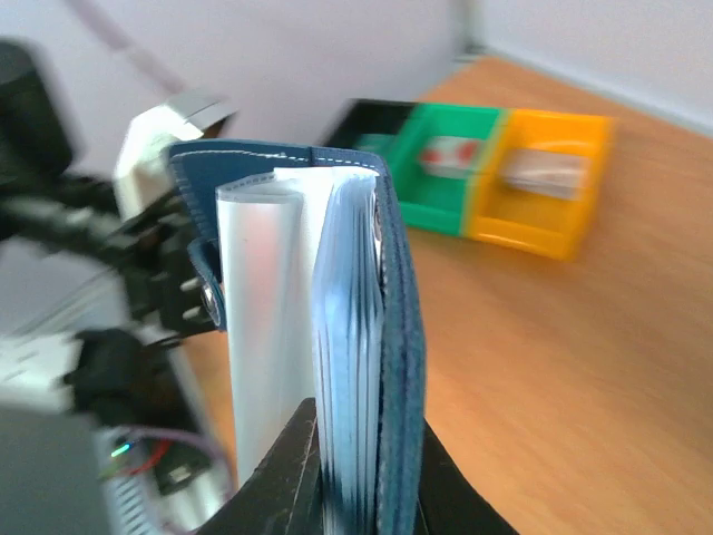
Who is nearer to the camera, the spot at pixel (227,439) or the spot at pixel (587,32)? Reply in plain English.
Looking at the spot at pixel (227,439) and the spot at pixel (587,32), what sits nearer the lens is the spot at pixel (227,439).

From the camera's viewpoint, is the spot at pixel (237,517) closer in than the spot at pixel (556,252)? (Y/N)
Y.

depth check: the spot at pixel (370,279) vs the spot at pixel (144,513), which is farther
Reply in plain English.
Between the spot at pixel (370,279) and the spot at pixel (144,513), the greater distance from the camera belongs to the spot at pixel (144,513).

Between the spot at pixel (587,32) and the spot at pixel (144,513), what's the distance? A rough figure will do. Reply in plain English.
The straight-line distance between the spot at pixel (587,32) and the spot at pixel (144,513) is 33 inches.

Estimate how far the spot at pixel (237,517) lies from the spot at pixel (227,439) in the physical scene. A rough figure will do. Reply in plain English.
Between the spot at pixel (227,439) and the spot at pixel (237,517), the distance is 19 inches.

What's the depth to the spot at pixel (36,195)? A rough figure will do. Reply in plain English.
Looking through the camera, the spot at pixel (36,195) is about 10 inches away.

